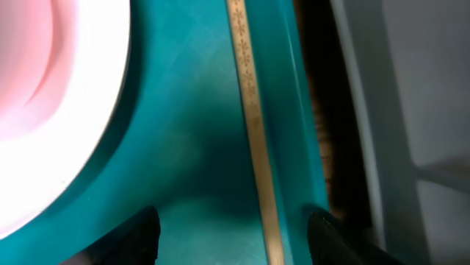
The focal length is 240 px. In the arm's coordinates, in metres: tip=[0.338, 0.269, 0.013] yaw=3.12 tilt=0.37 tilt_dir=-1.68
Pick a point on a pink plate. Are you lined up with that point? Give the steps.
Pink plate: at (44, 87)
Spot straight below the gripper: (231, 205)
Gap right in the picture ~ -0.079 m
Gap up in the picture ~ 0.052 m
Picture right, in the arm's axes = (cos(yaw), sin(yaw)) = (cos(3.12), sin(3.12)) = (-1.000, 0.022)
Picture up, in the arm's axes = (-sin(yaw), cos(yaw)) = (-0.022, -1.000)
Move = gap right * picture right + gap up * picture up = -0.079 * (-1.000, 0.022) + 0.052 * (-0.022, -1.000) = (0.078, -0.054) m
Target = tip + move = (0.338, 0.269) + (0.078, -0.054) = (0.416, 0.215) m
Distance to move = sqrt(0.078**2 + (-0.054)**2) = 0.095 m
Lined up (within 0.02 m)? 0.095 >= 0.02, so no
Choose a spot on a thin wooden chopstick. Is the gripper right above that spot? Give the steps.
Thin wooden chopstick: at (252, 126)
Spot straight below the gripper: (231, 205)
Gap right in the picture ~ 0.009 m
Gap up in the picture ~ 0.036 m
Picture right, in the arm's axes = (cos(yaw), sin(yaw)) = (cos(3.12), sin(3.12)) = (-1.000, 0.022)
Picture up, in the arm's axes = (-sin(yaw), cos(yaw)) = (-0.022, -1.000)
Move = gap right * picture right + gap up * picture up = 0.009 * (-1.000, 0.022) + 0.036 * (-0.022, -1.000) = (-0.010, -0.036) m
Target = tip + move = (0.338, 0.269) + (-0.010, -0.036) = (0.328, 0.233) m
Distance to move = sqrt((-0.010)**2 + (-0.036)**2) = 0.037 m
Lined up (within 0.02 m)? 0.037 >= 0.02, so no
